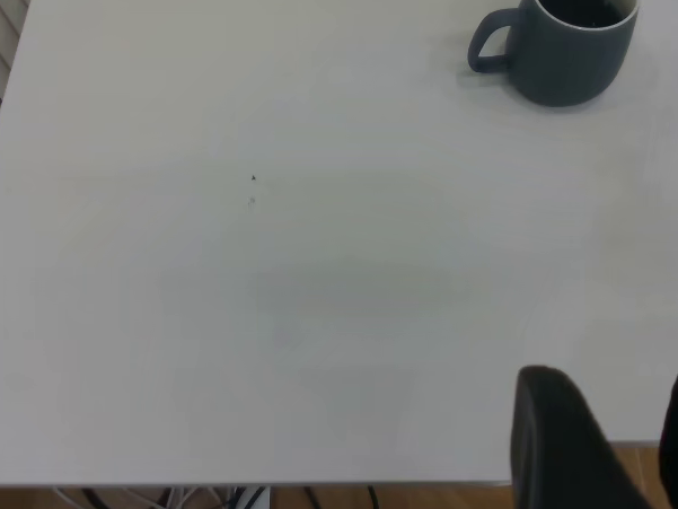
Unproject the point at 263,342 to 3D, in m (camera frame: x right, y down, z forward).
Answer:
(-0.055, 0.064, 0.505)

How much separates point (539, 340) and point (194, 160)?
0.310m

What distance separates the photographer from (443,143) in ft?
1.884

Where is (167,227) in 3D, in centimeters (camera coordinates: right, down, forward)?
(-13.6, -2.1, 55.2)

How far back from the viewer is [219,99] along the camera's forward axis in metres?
0.605

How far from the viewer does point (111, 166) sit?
0.579 meters

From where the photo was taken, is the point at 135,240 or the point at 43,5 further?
the point at 43,5

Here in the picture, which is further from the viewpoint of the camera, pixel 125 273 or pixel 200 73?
pixel 200 73

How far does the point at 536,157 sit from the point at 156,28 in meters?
0.361

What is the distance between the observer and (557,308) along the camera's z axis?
19.90 inches

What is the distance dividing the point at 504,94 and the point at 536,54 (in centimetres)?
5.7

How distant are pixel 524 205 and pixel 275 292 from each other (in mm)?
207

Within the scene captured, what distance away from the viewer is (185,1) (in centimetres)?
65.7

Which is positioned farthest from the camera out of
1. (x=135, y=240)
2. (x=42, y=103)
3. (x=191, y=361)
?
(x=42, y=103)

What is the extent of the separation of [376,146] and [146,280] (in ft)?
0.702

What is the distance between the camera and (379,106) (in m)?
0.594

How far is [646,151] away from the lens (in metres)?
0.561

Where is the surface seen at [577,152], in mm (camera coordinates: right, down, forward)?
(194, -83, 564)

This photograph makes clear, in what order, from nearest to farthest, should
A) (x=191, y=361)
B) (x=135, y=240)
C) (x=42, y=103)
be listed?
(x=191, y=361)
(x=135, y=240)
(x=42, y=103)

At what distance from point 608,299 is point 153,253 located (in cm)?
34.5

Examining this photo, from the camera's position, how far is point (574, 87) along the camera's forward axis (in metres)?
0.556

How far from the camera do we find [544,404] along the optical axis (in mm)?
109

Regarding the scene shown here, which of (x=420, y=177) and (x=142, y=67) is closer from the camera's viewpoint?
(x=420, y=177)
